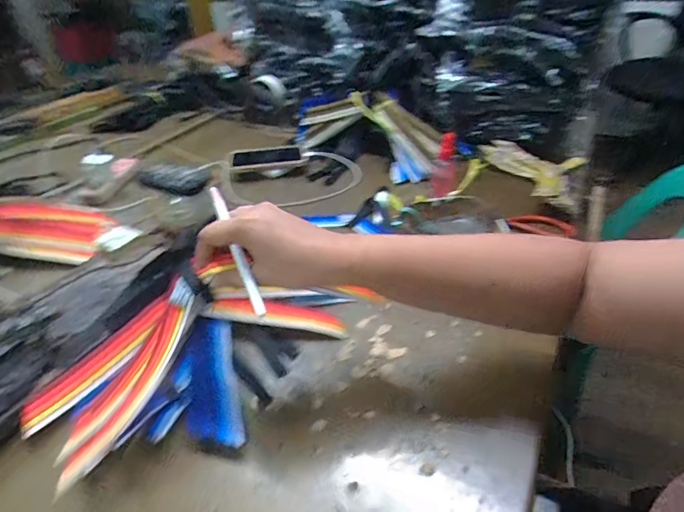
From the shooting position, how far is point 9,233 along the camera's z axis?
585 millimetres

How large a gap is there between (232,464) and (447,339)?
0.840 feet

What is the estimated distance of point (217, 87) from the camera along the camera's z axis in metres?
1.017

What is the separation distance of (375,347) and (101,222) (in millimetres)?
497

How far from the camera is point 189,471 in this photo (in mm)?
363

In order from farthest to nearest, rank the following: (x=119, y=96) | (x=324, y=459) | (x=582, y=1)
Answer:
1. (x=119, y=96)
2. (x=582, y=1)
3. (x=324, y=459)

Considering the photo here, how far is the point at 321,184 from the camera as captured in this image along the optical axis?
77.4 cm

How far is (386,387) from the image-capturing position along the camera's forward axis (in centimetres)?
42.6

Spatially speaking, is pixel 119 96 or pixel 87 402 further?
pixel 119 96

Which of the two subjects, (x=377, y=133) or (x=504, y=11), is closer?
(x=504, y=11)

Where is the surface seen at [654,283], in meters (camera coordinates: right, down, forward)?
(0.229, 0.020, 0.297)

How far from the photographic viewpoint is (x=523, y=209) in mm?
648

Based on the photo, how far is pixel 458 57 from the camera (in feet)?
2.469

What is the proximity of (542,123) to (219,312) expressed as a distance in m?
0.686

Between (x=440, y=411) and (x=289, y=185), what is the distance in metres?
0.523

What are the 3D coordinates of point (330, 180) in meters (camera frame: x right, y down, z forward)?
(-0.022, -0.143, 0.763)

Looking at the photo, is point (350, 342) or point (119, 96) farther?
point (119, 96)

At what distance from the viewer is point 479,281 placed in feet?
1.092

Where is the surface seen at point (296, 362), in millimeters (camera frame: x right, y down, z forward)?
(-51, 118, 452)

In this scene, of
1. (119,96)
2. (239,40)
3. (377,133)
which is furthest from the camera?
(119,96)

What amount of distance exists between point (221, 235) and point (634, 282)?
317 millimetres

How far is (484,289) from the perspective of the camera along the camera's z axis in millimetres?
334

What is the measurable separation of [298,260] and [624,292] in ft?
0.829
